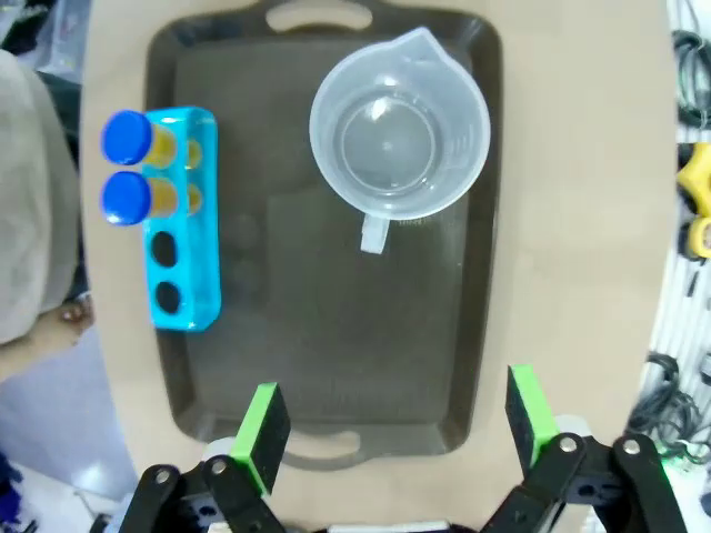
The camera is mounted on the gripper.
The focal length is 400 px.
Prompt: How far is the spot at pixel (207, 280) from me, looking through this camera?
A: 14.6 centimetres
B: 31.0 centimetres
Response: B

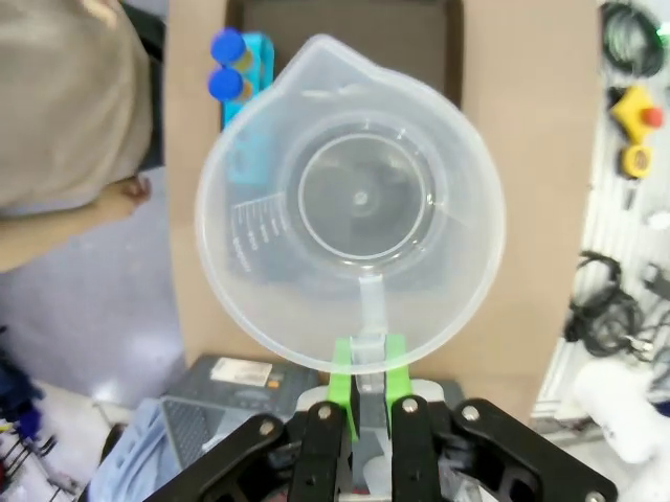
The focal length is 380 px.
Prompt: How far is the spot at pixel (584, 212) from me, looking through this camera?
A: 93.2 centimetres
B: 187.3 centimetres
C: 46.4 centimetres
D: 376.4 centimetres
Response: C

